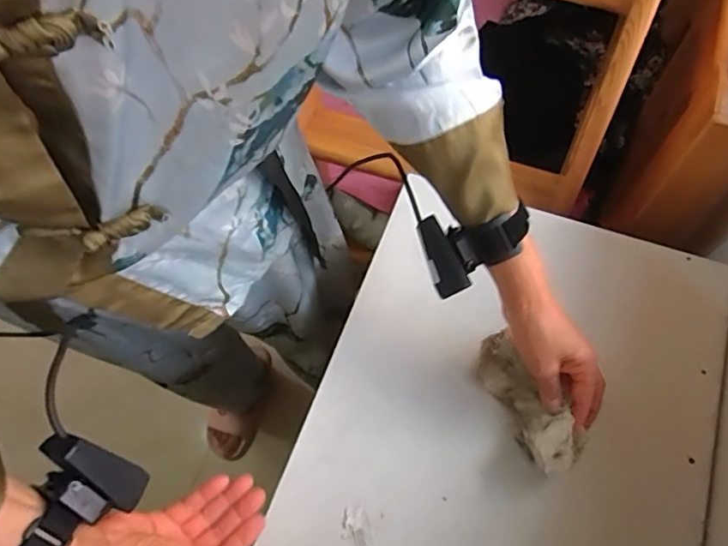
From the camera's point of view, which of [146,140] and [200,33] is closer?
[200,33]

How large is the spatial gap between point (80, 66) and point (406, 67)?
0.188 meters

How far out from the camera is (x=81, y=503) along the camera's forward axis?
0.363 meters

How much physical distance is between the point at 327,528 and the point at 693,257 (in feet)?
1.600

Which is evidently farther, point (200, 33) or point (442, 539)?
point (442, 539)

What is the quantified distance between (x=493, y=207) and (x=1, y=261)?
32.2 centimetres

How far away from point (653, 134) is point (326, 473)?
0.787 m

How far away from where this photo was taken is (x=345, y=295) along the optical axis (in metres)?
0.759

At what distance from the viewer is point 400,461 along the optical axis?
1.664 ft

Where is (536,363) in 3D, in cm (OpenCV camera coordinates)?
(15.1, 8.0, 43.8)

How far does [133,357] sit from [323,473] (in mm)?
318

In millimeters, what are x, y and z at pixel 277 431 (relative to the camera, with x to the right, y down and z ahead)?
(-188, 359, 1197)

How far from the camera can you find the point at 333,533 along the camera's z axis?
48.5 cm

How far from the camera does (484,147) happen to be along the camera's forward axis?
39.2 cm

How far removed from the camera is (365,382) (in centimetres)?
54.5

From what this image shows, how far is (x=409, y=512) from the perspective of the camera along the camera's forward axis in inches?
19.14

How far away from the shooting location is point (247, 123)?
0.901 ft

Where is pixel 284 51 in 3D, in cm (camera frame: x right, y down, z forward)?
(-3.4, -9.9, 24.9)

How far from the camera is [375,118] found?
1.377 feet

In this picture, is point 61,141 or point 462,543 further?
point 462,543

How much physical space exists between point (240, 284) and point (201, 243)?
9.0 cm

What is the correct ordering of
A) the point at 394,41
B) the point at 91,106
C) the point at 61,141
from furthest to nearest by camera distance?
the point at 394,41
the point at 61,141
the point at 91,106

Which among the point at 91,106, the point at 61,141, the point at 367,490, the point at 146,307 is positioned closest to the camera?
the point at 91,106
